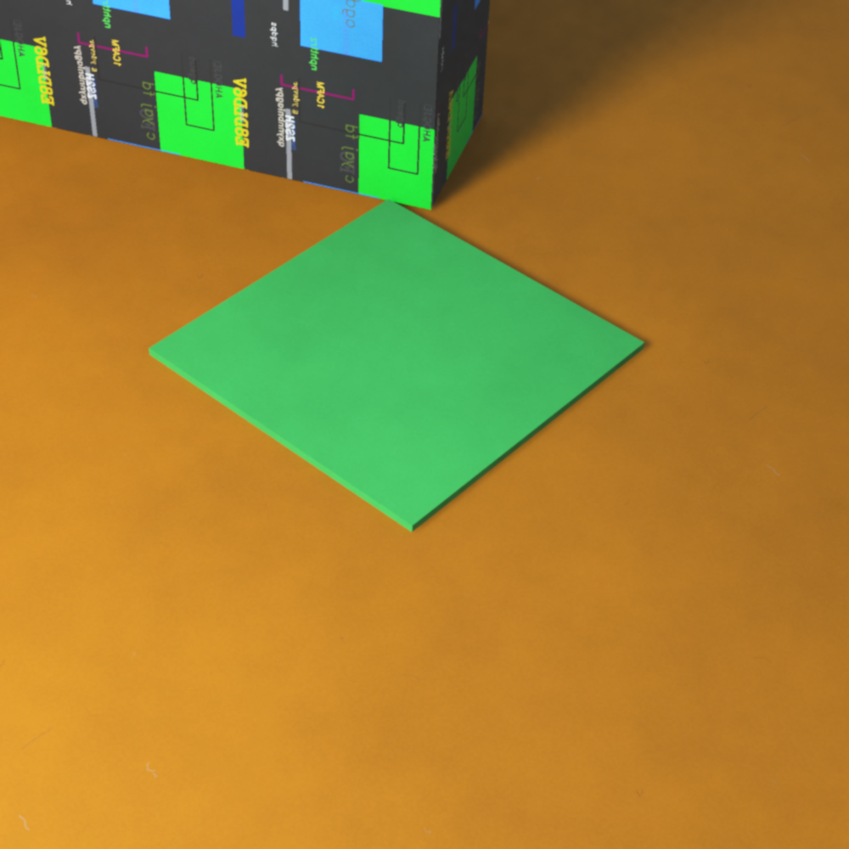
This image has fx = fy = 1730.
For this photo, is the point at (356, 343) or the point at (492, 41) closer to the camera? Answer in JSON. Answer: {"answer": "point at (356, 343)"}
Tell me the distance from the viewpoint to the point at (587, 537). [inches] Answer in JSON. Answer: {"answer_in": 18.4}
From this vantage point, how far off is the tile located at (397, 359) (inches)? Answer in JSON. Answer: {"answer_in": 20.3}
